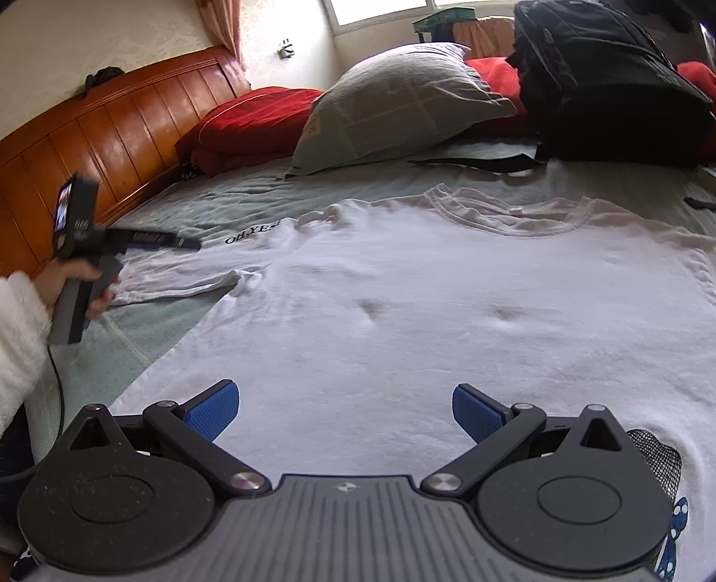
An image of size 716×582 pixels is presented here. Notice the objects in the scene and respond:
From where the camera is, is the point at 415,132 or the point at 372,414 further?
the point at 415,132

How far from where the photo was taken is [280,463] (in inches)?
6.43

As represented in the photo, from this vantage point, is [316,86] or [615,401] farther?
[316,86]

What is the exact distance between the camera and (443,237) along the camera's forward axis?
296mm

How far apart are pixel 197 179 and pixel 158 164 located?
23.6cm

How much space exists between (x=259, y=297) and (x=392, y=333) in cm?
13.5

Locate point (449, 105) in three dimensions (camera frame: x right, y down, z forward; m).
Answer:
(0.172, -0.336, 0.466)

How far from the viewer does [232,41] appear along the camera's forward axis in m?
1.191

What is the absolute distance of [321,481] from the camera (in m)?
0.057

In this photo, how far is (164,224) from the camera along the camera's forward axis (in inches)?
25.46

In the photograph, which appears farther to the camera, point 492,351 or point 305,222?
point 305,222

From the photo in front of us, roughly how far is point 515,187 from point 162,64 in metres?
1.490

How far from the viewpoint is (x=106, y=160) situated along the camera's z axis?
0.890 m

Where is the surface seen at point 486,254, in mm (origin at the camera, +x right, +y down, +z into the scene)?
(115, -44, 256)

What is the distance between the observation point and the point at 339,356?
0.706 ft

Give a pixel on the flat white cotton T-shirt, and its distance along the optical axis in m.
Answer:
(448, 305), 0.224 m

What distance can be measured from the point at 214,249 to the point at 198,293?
0.117 metres

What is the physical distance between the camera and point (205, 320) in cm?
28.5
